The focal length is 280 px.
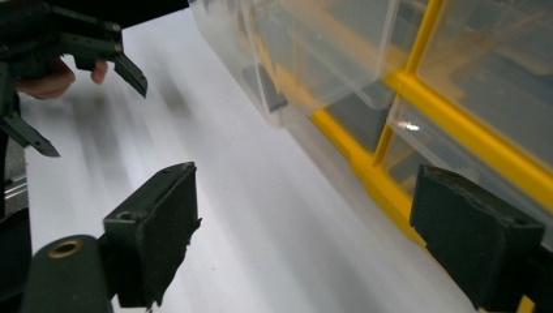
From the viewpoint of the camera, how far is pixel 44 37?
23.7cm

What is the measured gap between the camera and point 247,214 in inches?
9.95

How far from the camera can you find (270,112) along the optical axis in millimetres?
138

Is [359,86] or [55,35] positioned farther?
[55,35]

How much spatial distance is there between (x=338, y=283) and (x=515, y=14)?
0.190 meters

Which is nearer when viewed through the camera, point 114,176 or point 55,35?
point 55,35

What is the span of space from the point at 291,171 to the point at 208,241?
3.91 inches

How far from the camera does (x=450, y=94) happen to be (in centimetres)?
14.6

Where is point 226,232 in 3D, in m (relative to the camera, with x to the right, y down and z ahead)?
(-0.043, 0.066, 0.244)

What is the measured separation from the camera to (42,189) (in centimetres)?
28.3

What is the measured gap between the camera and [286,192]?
26.3 cm

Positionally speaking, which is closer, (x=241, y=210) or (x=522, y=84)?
(x=522, y=84)

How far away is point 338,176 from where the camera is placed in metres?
0.268

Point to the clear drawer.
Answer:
(307,59)

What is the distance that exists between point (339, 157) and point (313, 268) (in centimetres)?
11.0

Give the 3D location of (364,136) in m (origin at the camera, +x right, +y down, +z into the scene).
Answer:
(0.075, -0.017, 0.241)

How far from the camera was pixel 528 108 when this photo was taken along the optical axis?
0.390ft

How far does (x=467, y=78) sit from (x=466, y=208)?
3.60 inches
